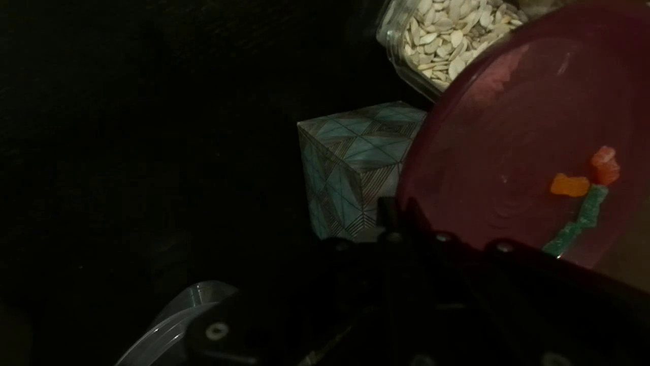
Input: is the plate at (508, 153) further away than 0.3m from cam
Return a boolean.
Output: False
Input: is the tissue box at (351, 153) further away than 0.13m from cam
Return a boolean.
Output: True
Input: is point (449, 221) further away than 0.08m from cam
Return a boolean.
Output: True
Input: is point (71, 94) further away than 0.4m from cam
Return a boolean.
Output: False
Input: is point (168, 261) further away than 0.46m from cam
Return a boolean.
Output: False
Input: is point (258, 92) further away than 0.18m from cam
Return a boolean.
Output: True
